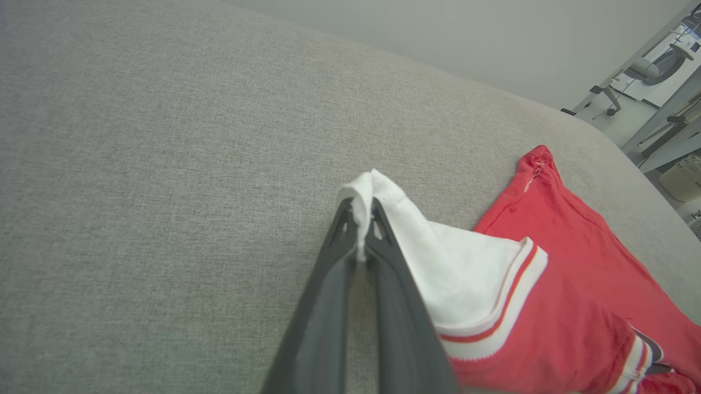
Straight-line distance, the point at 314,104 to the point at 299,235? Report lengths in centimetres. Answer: 13.2 centimeters
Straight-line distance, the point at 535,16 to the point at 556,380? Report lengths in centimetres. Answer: 71.8 centimeters
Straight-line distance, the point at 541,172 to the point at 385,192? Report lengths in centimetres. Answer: 27.1 centimeters
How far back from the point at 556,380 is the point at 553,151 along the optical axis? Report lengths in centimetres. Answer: 22.3 centimeters
